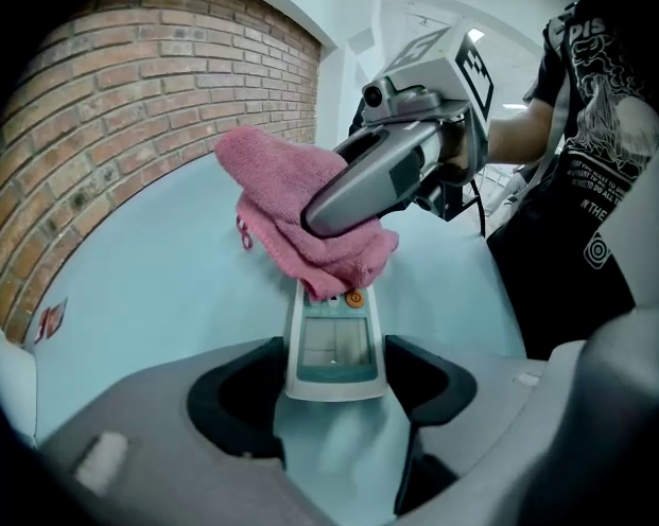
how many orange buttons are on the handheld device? just one
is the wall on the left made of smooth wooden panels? no, the wall on the left is made of bricks.
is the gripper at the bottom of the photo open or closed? it's open, with its two black jaws apart.
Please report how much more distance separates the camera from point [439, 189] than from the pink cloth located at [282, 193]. 2.2 centimetres
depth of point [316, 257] 11.4 centimetres
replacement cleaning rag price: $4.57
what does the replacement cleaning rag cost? $4.57
